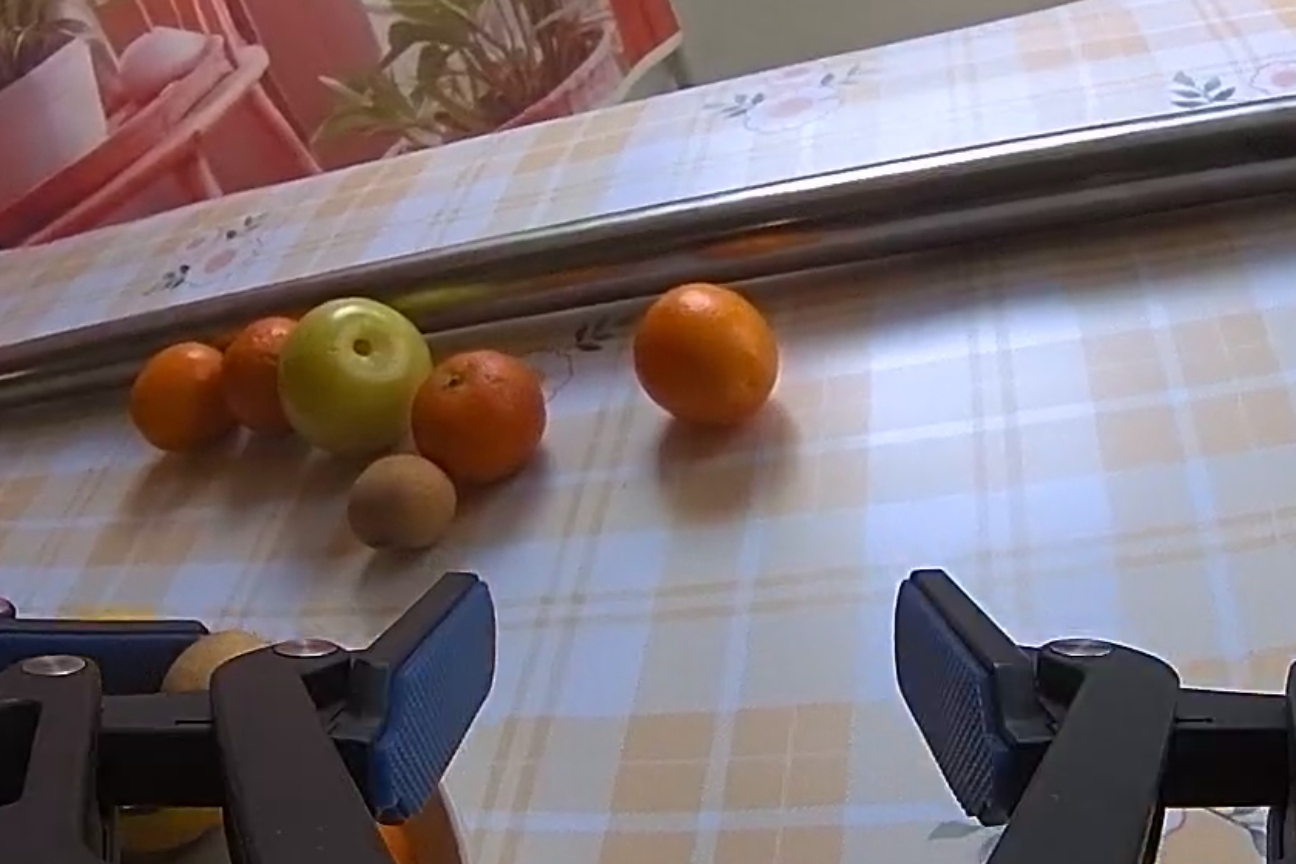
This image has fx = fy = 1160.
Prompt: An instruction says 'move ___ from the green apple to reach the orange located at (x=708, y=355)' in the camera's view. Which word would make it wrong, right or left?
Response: Left.

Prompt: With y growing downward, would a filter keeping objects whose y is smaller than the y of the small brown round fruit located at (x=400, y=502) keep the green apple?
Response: Yes.

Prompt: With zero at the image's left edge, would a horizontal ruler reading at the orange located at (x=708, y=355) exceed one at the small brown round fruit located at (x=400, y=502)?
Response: Yes.

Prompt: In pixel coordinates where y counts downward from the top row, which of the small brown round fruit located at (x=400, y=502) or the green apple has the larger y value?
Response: The small brown round fruit.

